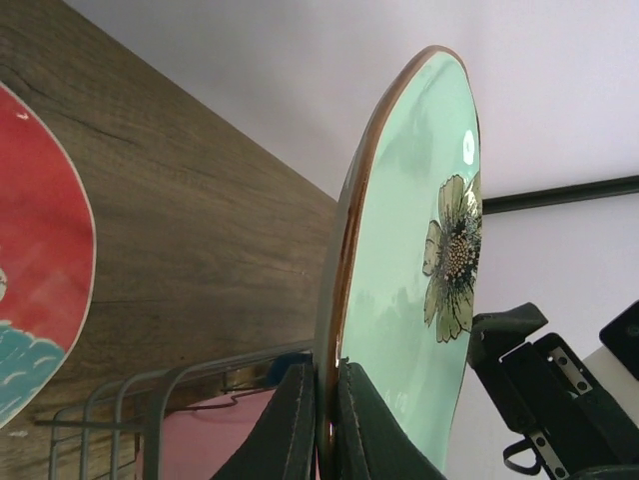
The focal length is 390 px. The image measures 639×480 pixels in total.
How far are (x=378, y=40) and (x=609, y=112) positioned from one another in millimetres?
360

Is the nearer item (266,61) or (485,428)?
(485,428)

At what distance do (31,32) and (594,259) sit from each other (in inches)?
36.05

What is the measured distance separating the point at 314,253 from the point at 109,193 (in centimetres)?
39.6

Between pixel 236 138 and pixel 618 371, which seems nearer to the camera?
pixel 618 371

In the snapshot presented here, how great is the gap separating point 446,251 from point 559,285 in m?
0.702

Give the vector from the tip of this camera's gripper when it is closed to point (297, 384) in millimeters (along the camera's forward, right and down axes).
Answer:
(-16, -6, -6)

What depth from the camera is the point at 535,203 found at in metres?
0.822

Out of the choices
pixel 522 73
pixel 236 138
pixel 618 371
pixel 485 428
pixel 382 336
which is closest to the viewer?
pixel 485 428

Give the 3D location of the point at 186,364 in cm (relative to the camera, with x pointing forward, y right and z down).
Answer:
(36.3, -12.8, 11.3)

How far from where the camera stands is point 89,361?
27.6cm

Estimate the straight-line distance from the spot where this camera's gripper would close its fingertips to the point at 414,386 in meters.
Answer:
0.130

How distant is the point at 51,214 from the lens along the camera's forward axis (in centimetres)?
24.6

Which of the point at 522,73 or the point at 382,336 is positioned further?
the point at 522,73

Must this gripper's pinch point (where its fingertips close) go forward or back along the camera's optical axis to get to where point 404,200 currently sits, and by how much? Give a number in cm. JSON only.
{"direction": "forward", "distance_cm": 9.1}

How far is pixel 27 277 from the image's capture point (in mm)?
233

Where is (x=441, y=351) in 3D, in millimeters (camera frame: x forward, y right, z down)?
(230, 70, 64)

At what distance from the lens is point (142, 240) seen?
336 millimetres

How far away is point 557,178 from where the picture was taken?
2.488ft

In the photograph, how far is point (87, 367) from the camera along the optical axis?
274 mm

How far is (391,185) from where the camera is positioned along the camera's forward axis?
17.5 cm

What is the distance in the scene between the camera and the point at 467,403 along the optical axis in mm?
77

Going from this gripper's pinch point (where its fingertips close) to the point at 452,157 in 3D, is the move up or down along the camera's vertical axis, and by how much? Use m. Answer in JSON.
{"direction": "up", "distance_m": 0.080}

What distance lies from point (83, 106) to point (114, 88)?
1.57 inches

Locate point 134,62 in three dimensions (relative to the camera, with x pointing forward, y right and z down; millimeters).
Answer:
(354, -173, -165)

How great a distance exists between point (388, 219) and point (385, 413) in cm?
11.4

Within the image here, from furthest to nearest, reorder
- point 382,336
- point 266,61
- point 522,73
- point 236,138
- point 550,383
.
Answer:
point 236,138, point 522,73, point 266,61, point 550,383, point 382,336
